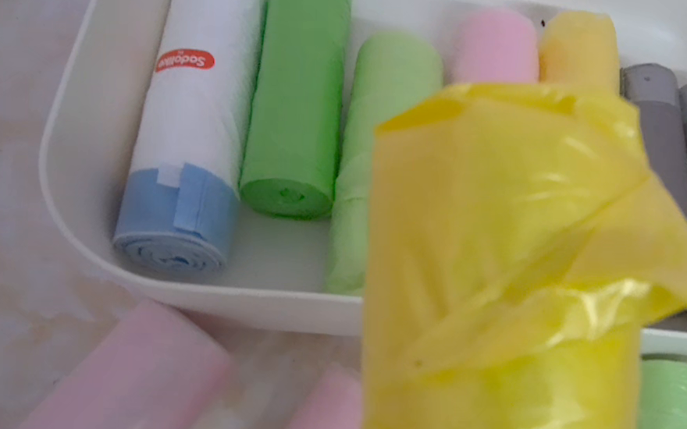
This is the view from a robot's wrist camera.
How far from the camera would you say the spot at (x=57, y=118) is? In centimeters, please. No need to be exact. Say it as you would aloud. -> Twenty-two centimetres
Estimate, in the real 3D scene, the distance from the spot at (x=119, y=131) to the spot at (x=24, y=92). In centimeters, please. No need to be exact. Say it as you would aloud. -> Eight centimetres
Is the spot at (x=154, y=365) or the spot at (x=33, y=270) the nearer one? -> The spot at (x=154, y=365)
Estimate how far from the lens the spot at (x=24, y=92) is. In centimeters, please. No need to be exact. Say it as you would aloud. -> Thirty-two centimetres
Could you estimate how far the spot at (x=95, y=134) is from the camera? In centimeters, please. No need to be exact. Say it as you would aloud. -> Twenty-five centimetres
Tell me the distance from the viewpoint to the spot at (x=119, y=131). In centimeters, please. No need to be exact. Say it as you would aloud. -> Twenty-six centimetres
